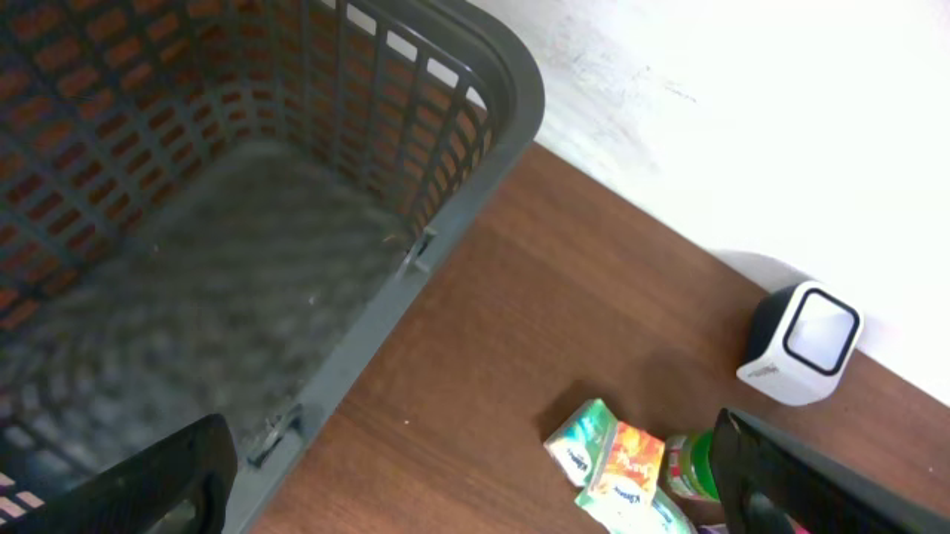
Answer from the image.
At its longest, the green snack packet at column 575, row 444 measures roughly 7 cm.
